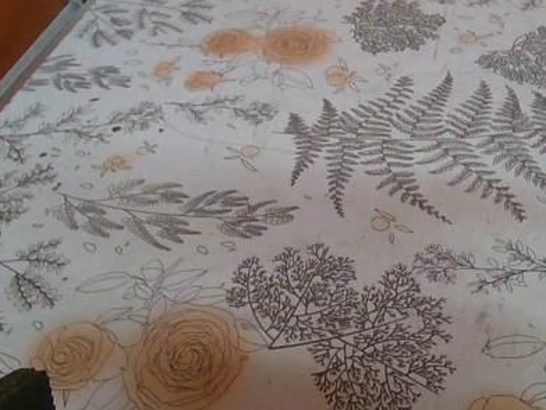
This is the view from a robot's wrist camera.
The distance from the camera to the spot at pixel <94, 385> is 0.185 metres.
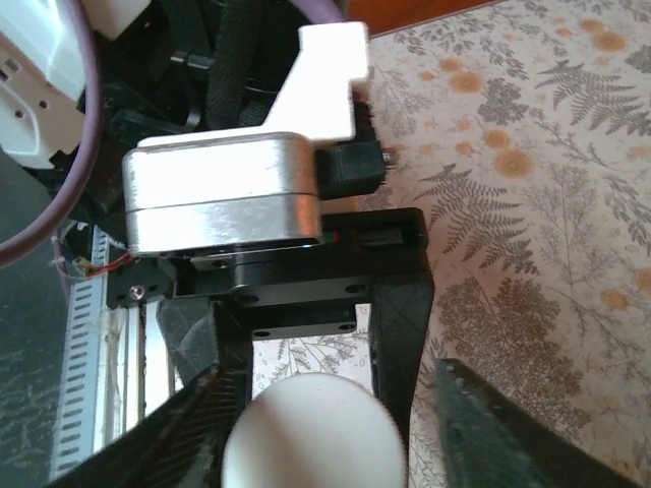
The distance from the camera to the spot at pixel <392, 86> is 0.534 metres.
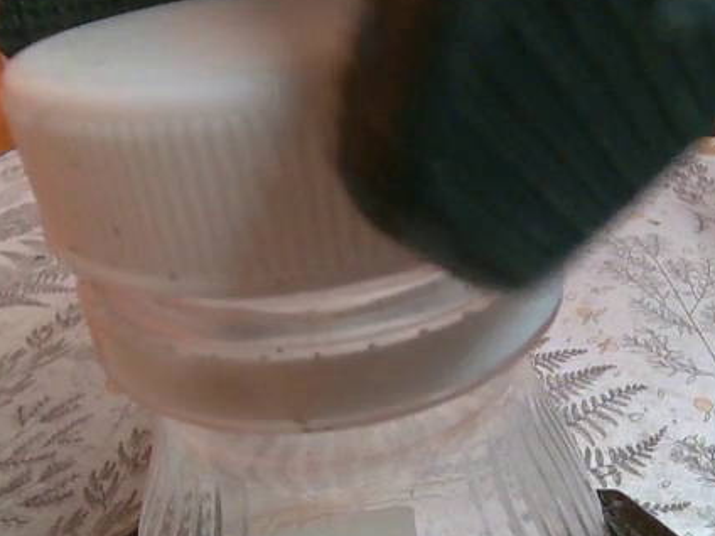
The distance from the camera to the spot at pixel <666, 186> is 0.510 metres.
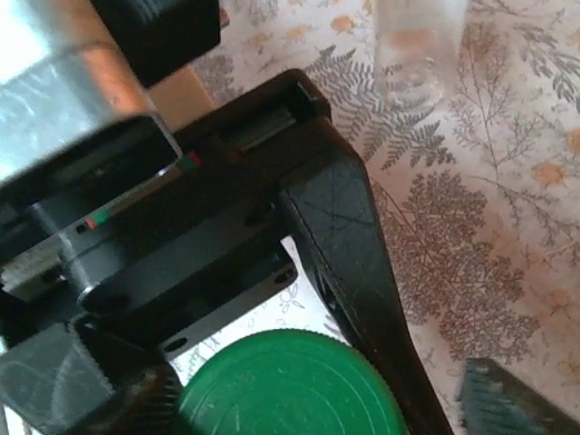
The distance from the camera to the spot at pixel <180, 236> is 0.112 metres.
